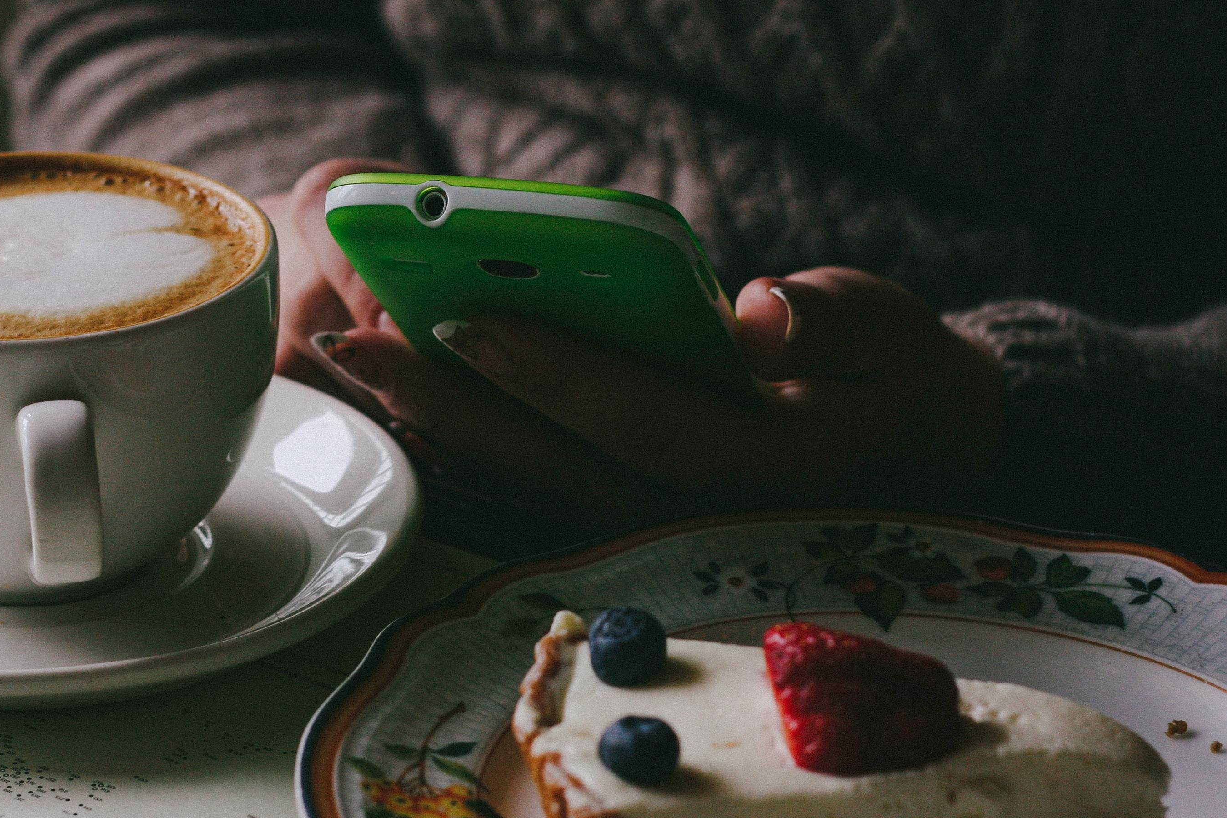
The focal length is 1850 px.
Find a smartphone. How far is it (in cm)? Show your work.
Location: (540, 266)
Edges: (326, 212), (733, 317)
Span in the image = sqrt((733 - 326)**2 + (317 - 212)**2) = 420 px
Physical span ~ 8.4 cm
Depth = focal length * physical span / span in the image = 1850 * 8.4 / 420 = 37.0 cm
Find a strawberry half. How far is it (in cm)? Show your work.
Location: (859, 702)
Edges: (766, 667), (959, 739)
Span in the image = sqrt((959 - 766)**2 + (739 - 667)**2) = 206 px
Physical span ~ 3.5 cm
Depth = focal length * physical span / span in the image = 1850 * 3.5 / 206 = 31.4 cm
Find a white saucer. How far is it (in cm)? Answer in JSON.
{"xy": [55, 654], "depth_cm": 36.9}
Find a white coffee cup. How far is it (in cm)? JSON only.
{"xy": [30, 434], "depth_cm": 33.6}
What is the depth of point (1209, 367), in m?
0.515
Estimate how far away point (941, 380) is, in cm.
45.4
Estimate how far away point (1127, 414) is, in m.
0.490
